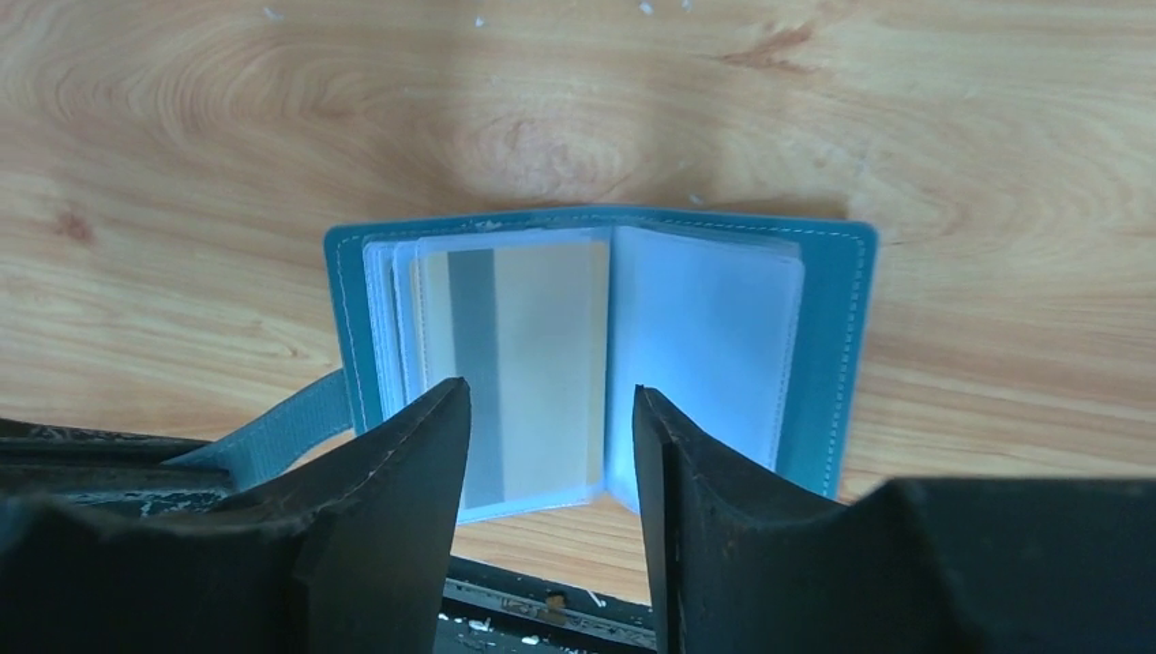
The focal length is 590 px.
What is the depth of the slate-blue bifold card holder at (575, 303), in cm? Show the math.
Real size ≈ 14.9 cm
Edge pixels: (346, 377), (861, 340)
Size in the image = √((861 − 346)² + (377 − 340)²) = 516 px
Depth = focal length × real size / size in the image = 590 × 14.9 / 516 = 17.0 cm
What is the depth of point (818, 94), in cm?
15.8
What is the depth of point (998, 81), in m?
0.15
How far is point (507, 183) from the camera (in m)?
0.18
